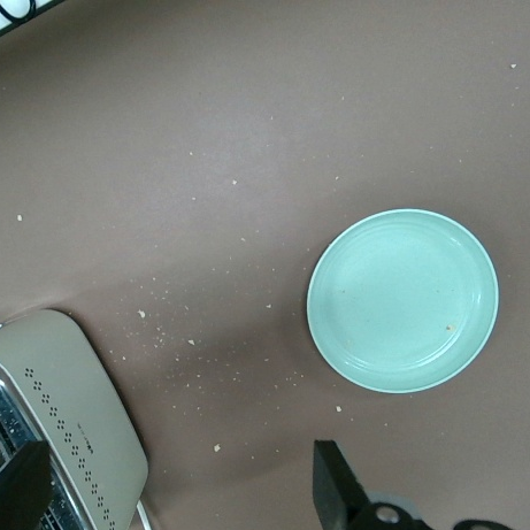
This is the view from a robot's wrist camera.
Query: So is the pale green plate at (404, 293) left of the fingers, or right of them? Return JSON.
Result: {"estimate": "right"}
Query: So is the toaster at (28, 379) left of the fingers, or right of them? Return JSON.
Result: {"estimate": "left"}
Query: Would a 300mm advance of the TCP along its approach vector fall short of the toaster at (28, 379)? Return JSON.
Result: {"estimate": false}
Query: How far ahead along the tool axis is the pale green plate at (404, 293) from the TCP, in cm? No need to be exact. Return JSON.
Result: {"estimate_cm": 32}
